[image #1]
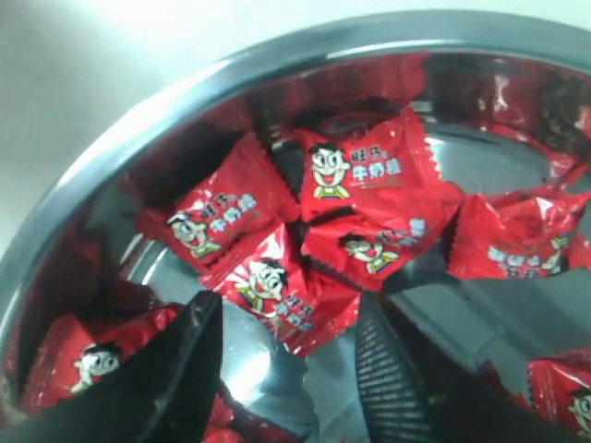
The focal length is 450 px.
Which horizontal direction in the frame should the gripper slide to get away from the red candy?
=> left
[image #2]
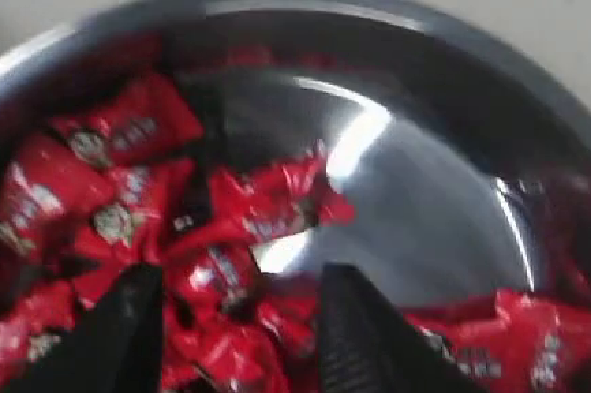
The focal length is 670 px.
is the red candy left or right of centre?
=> left
